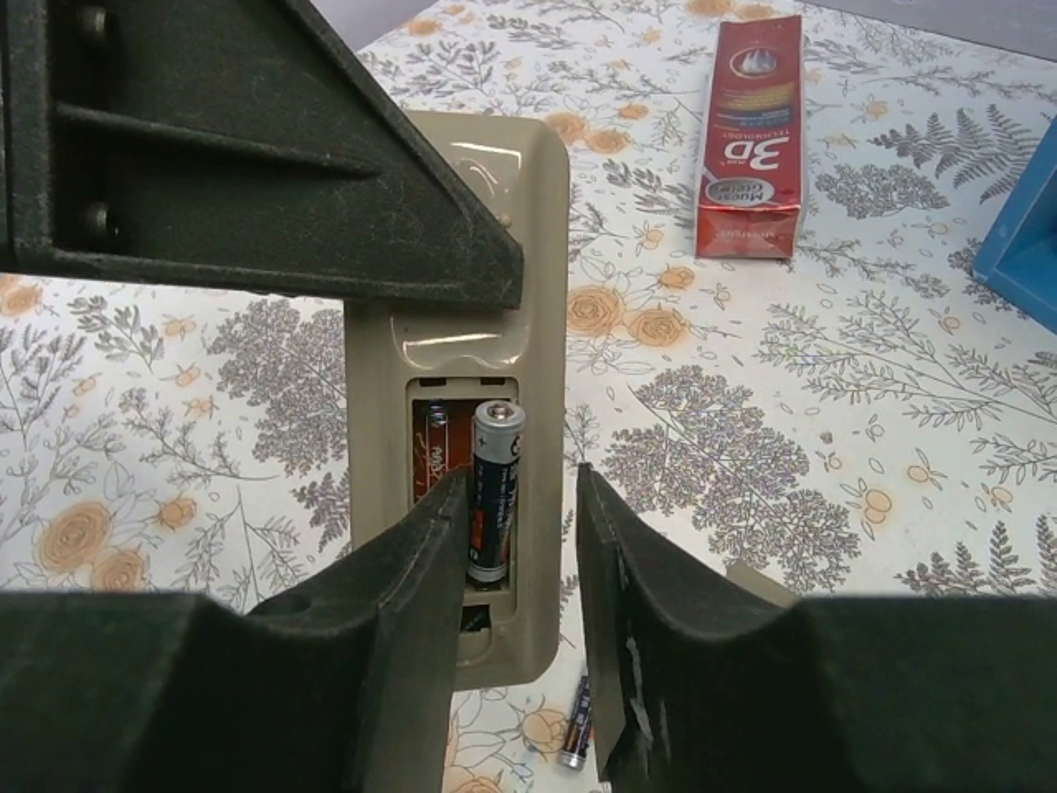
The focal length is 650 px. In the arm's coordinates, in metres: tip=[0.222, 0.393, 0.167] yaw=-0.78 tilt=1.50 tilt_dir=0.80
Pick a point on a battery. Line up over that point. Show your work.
Battery: pixel (497, 420)
Going straight down, the gripper lands at: (523, 487)
Gap right in the image ≈ -0.001 m
Gap up in the image ≈ 0.003 m
Image right, in the arm's axes = (cos(yaw), sin(yaw)) = (cos(-0.78), sin(-0.78)) = (0.711, -0.703)
Image up, in the arm's axes = (-sin(yaw), cos(yaw)) = (0.703, 0.711)
Move = gap right · image right + gap up · image up = -0.001 · (0.711, -0.703) + 0.003 · (0.703, 0.711) = (0.001, 0.003) m
New position = tip + move = (0.222, 0.393) + (0.001, 0.003) = (0.223, 0.396) m
Length of the move = √(0.001² + 0.003²) = 0.003 m
Lined up already (within 0.02 m)? 0.003 < 0.02, so yes
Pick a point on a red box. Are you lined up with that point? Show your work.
Red box: pixel (750, 194)
Going straight down, the gripper lands at: (523, 487)
Gap right in the image ≈ 0.109 m
Gap up in the image ≈ 0.233 m
Image right, in the arm's axes = (cos(yaw), sin(yaw)) = (cos(-0.78), sin(-0.78)) = (0.711, -0.703)
Image up, in the arm's axes = (-sin(yaw), cos(yaw)) = (0.703, 0.711)
Move = gap right · image right + gap up · image up = 0.109 · (0.711, -0.703) + 0.233 · (0.703, 0.711) = (0.241, 0.089) m
New position = tip + move = (0.222, 0.393) + (0.241, 0.089) = (0.463, 0.482) m
Length of the move = √(0.241² + 0.089²) = 0.257 m
Lined up (within 0.02 m)? 0.257 ≥ 0.02, so no
